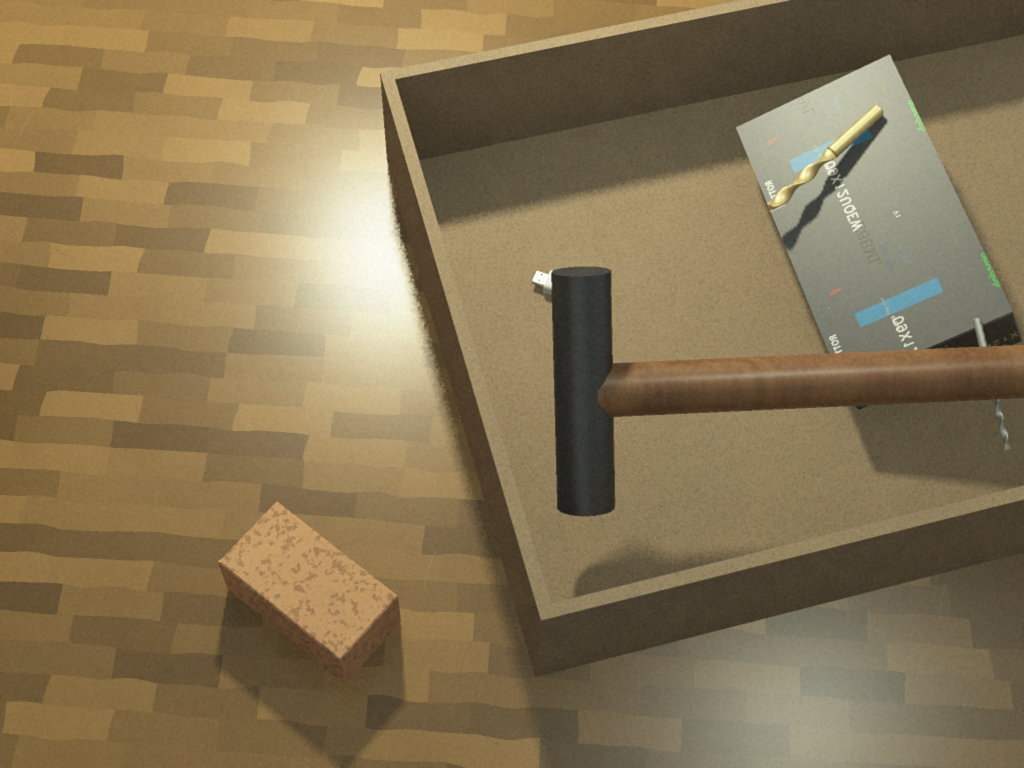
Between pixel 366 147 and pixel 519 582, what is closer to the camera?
pixel 519 582

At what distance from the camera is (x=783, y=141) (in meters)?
0.85

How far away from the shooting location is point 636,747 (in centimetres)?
74.7

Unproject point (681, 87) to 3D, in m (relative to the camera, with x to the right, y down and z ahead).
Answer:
(0.092, -0.161, 0.900)

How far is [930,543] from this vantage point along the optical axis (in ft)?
2.44

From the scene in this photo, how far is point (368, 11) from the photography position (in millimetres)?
946

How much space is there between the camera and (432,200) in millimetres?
882

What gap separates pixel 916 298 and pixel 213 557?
0.36m

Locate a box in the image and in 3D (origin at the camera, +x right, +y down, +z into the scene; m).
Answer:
(311, 592), at (-0.090, 0.093, 0.742)

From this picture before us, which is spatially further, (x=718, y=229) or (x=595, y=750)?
(x=718, y=229)

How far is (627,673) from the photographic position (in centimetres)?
76.3

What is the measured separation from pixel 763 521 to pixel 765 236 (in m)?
0.16

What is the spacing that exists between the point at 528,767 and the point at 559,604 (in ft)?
0.30

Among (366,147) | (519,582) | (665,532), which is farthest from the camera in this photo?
(366,147)

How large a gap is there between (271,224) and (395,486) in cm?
16.7

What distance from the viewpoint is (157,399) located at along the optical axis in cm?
82.5

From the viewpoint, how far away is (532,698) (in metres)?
0.76

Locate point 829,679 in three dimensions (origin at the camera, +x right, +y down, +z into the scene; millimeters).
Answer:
(146, 136, 764)
